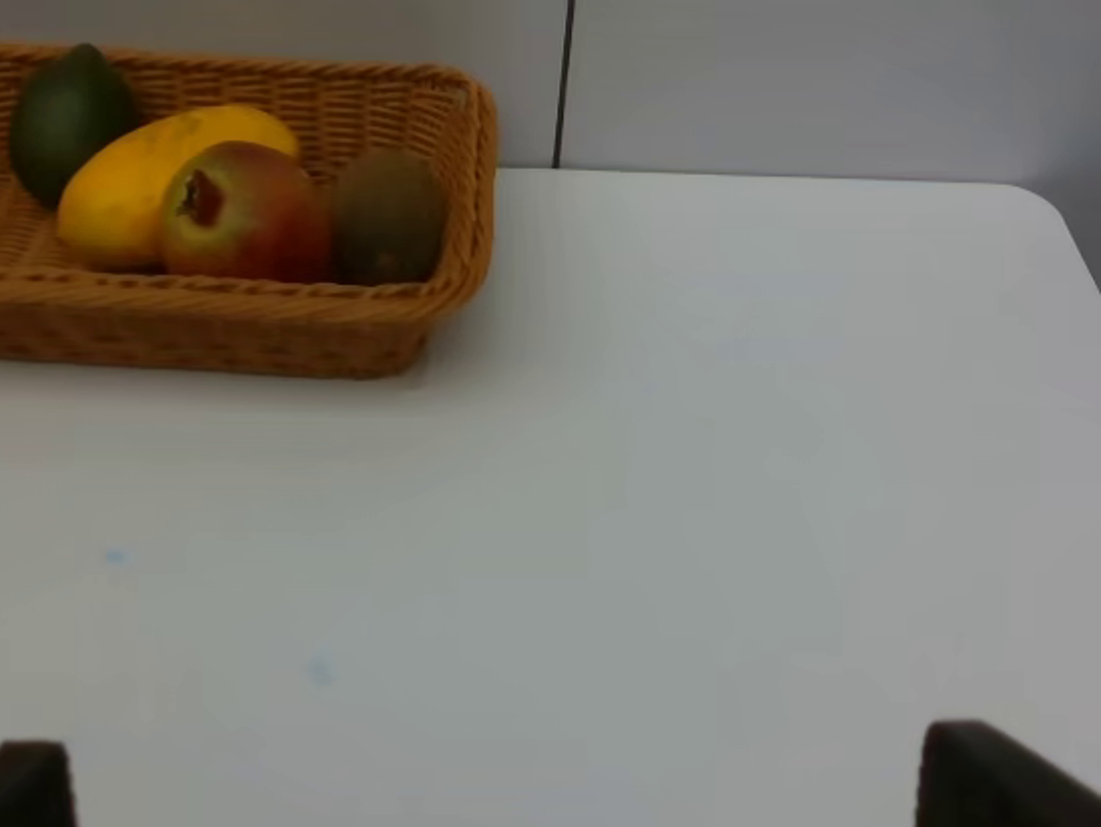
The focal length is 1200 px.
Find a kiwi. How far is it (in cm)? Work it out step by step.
Location: (390, 197)
Edge pixels: (333, 216), (446, 216)
Size in pixels = 446 − 333 = 113 px
Real size ≈ 5.3 cm
Distance = focal length × real size / size in pixels = 1200 × 5.3 / 113 = 56.3 cm
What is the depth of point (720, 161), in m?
0.674
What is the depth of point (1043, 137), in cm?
65.5
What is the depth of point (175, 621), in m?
0.462
